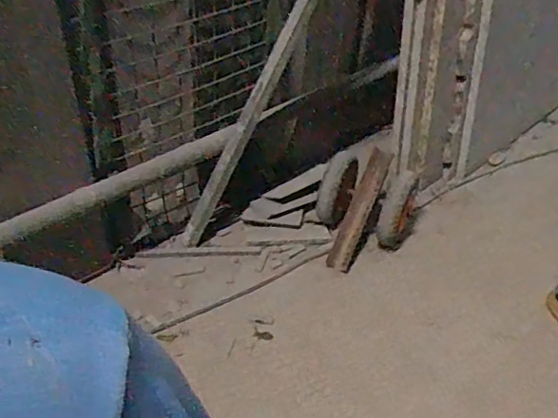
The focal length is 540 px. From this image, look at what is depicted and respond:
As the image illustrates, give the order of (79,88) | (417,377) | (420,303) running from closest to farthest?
(79,88) → (417,377) → (420,303)

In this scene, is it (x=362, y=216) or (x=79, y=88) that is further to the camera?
(x=362, y=216)

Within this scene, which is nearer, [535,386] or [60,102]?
[60,102]

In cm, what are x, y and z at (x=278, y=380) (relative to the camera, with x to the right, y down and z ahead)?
(-0.2, 34.2, 108.6)

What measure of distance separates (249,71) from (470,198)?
2.532 feet

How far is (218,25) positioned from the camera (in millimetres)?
1183

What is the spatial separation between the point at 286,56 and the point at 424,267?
2.014 feet

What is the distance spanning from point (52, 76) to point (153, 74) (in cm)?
22.5

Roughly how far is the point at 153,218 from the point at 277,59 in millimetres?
480

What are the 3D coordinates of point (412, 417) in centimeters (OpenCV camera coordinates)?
(25.5, 40.0, 104.3)

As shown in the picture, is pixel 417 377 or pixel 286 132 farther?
pixel 286 132

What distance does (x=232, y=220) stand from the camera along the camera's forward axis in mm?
1418

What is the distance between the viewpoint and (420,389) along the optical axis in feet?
3.599

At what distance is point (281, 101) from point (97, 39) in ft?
1.902

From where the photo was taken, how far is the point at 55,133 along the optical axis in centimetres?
105.2

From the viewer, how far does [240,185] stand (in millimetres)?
1410

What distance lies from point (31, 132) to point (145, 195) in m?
0.296

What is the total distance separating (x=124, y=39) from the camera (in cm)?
101.4

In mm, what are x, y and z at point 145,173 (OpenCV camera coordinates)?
(-296, -79, 1210)

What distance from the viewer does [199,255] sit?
1344mm

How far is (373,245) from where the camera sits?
4.555 ft

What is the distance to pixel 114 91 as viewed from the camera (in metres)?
1.045

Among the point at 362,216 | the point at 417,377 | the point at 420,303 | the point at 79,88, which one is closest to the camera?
the point at 79,88
